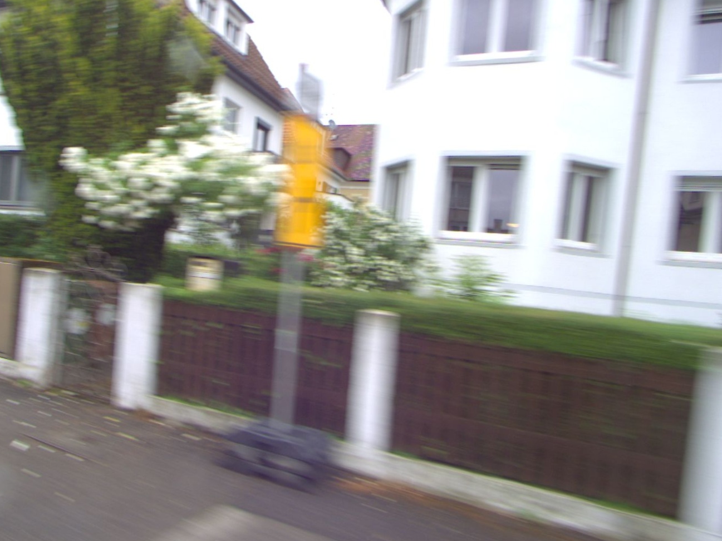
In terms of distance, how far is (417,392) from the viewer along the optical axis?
4.17 m

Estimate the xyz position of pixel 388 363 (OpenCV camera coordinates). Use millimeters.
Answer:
(204, 698, 4262)

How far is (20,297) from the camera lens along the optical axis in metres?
5.65

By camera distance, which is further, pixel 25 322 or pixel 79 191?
pixel 79 191

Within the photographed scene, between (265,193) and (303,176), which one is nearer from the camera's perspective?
(303,176)

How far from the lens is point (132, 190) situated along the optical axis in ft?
18.0

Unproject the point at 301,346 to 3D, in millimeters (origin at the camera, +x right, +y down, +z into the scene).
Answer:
(-507, 614, 4567)

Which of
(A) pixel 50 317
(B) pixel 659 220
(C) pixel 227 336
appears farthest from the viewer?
(B) pixel 659 220

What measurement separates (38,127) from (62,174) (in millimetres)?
576

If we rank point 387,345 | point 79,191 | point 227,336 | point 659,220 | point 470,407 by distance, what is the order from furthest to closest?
point 659,220, point 79,191, point 227,336, point 387,345, point 470,407

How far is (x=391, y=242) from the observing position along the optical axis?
34.0 ft

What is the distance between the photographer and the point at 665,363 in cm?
362

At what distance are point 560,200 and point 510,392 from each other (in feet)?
21.9

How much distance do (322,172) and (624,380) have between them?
251cm

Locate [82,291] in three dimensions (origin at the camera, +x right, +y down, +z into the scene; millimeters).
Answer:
(-3162, 222, 5936)

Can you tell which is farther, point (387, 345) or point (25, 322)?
point (25, 322)

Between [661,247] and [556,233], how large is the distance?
221 cm

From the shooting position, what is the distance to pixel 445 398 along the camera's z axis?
4.08 metres

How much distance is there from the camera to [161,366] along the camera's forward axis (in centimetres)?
494

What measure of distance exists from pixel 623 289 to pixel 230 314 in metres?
8.36

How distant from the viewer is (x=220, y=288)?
16.6 ft

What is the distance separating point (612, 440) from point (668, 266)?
7.98 meters

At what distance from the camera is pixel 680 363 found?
11.8ft
